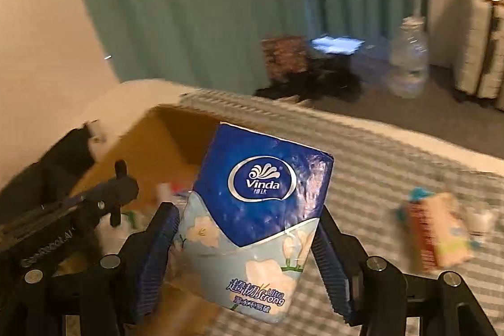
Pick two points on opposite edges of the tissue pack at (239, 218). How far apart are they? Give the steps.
Actual span ≈ 4.9 cm
Opposite edges: (187, 201), (311, 242)
Apparent span = √((311 - 187)² + (242 - 201)²) = 131 px
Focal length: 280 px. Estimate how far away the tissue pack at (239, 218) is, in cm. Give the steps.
Distance = focal length × actual span / apparent span = 280 × 4.9 / 131 = 10.5 cm
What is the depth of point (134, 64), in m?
0.92
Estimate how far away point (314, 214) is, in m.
0.10
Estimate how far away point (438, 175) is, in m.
0.35
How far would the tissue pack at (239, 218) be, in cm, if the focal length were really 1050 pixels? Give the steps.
Distance = focal length × actual span / apparent span = 1050 × 4.9 / 131 = 39.3 cm
